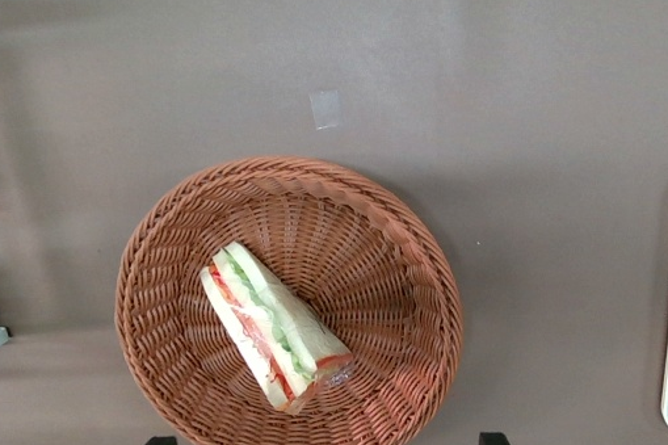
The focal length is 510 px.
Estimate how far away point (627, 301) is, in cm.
46.4
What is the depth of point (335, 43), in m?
0.421
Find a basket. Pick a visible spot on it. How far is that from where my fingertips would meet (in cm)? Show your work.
Where the fingertips would meet: pixel (325, 418), depth: about 16.3 cm
Basket: pixel (176, 248), depth: about 45.0 cm
Forward = object depth - fingertip depth = 45.0 - 16.3 = 28.7 cm
Right of the fingertips: about -15.3 cm
Down from the fingertips: about -5.9 cm
Distance = sqrt(forward^2 + right^2 + down^2) = sqrt(28.7^2 + (-15.3)^2 + (-5.9)^2) = 33.1 cm
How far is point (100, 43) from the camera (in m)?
0.431
